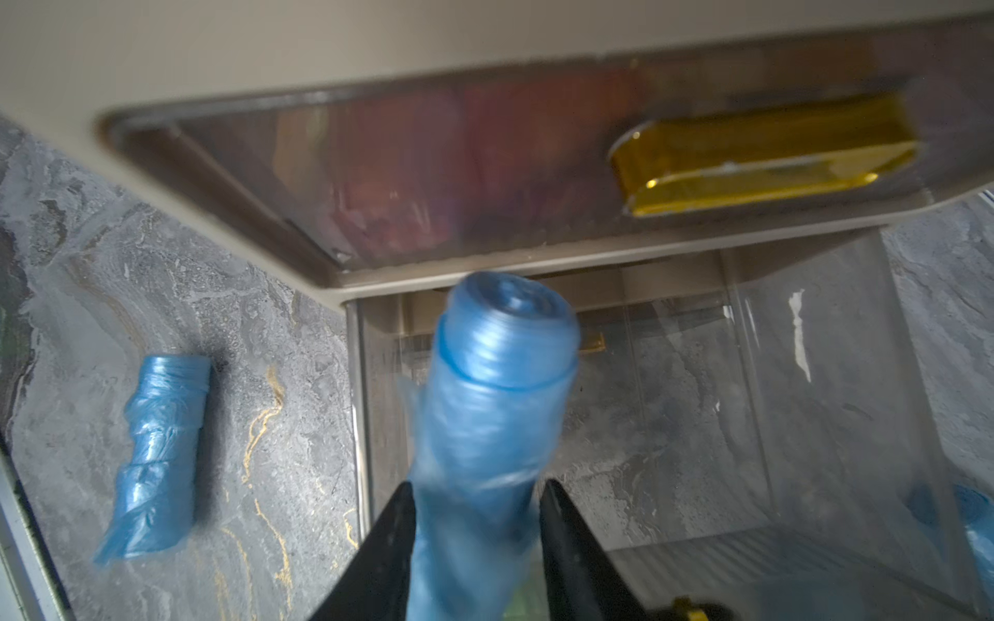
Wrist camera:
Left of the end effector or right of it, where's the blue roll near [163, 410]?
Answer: Left
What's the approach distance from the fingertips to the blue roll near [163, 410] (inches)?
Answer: About 4.0 inches
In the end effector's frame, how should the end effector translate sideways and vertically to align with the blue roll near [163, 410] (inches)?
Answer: Left by 7.8 inches and down by 2.5 inches
